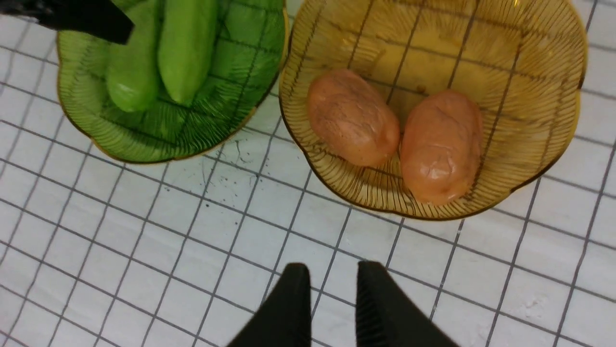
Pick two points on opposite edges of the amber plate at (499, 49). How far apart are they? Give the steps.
True size ≈ 24.3 cm
Edges: (282, 110), (579, 110)
Size in the image = 579 - 282 = 297 px
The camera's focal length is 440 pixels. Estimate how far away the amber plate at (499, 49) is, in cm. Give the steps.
Depth = focal length * true size / size in the image = 440 * 24.3 / 297 = 36.0 cm
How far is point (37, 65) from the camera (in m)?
0.51
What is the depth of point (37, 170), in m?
0.48
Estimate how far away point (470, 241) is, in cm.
38.0
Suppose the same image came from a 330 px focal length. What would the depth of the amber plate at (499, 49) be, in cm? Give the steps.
Depth = focal length * true size / size in the image = 330 * 24.3 / 297 = 27.0 cm
